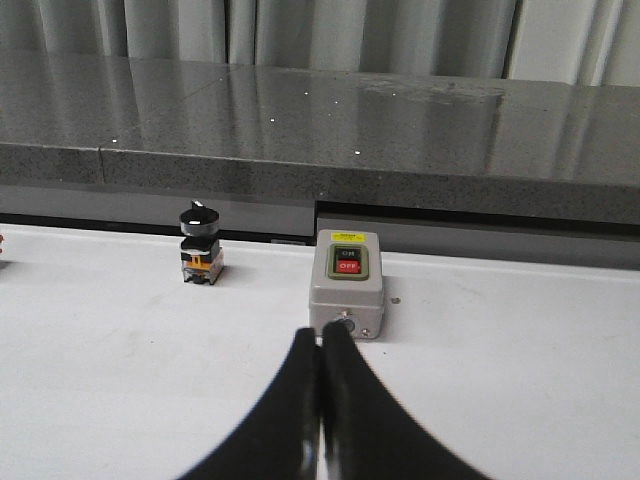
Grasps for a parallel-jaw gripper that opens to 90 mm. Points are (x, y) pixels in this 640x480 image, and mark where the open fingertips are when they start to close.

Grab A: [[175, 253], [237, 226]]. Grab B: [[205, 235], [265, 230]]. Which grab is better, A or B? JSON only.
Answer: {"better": "A", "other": "finger_hits_object"}

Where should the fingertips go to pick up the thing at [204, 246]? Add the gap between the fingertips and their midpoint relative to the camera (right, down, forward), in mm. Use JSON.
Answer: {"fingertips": [[168, 239], [231, 235]], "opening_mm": 56, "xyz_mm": [-106, 8, 452]}

